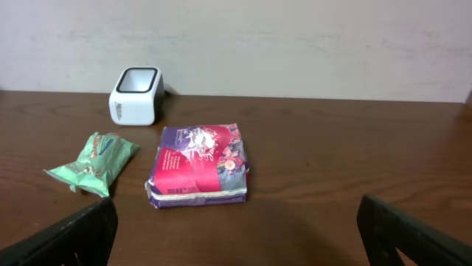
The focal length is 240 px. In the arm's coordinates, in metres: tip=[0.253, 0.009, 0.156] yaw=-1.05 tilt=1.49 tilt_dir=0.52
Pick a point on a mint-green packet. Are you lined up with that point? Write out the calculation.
Mint-green packet: at (89, 174)
Going straight down, the gripper lands: below the picture
Gap right in the picture ≈ -0.190 m
Gap up in the picture ≈ 0.177 m
Picture right, in the arm's axes = (cos(yaw), sin(yaw)) = (cos(-1.05), sin(-1.05)) = (0.498, -0.867)
Picture up, in the arm's axes = (-sin(yaw), cos(yaw)) = (0.867, 0.498)
Move = gap right * picture right + gap up * picture up = -0.190 * (0.498, -0.867) + 0.177 * (0.867, 0.498) = (0.059, 0.253) m
New position = tip + move = (0.253, 0.009) + (0.059, 0.253) = (0.312, 0.262) m
Length of the move = sqrt(0.059^2 + 0.253^2) = 0.260 m
Lined up (within 0.02 m)? 0.260 >= 0.02, so no
